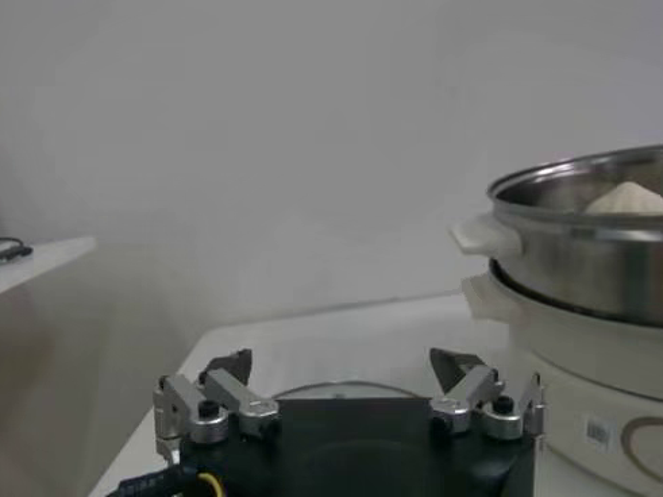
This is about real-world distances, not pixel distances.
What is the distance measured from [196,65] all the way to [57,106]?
24.4 cm

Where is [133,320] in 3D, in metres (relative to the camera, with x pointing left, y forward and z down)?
(0.366, 0.802, 0.133)

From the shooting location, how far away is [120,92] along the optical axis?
0.69 m

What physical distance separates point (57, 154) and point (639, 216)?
802 mm

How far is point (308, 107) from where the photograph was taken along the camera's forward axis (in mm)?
687

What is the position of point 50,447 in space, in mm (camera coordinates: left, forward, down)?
(584, 892, 413)

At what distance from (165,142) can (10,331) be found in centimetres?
49.0

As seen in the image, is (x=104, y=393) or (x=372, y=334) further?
(x=104, y=393)

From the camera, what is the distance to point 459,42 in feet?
2.13

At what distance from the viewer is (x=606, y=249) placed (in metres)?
0.28

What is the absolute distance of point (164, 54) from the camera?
67.5 cm

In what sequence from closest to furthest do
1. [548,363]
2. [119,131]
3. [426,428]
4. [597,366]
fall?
1. [426,428]
2. [597,366]
3. [548,363]
4. [119,131]

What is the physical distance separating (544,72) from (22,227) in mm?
893

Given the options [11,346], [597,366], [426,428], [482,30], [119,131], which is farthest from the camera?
[11,346]

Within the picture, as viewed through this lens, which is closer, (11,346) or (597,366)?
(597,366)

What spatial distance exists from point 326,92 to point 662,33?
0.48 meters

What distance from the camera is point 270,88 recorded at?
68.2 centimetres

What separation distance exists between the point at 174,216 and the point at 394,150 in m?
0.38

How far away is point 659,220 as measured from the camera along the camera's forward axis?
0.847 feet

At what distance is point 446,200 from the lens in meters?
0.72

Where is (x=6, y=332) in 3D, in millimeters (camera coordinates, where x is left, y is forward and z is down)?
(624, 823, 161)

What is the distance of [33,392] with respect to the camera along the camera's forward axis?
85.6cm

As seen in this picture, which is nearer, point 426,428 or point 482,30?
point 426,428
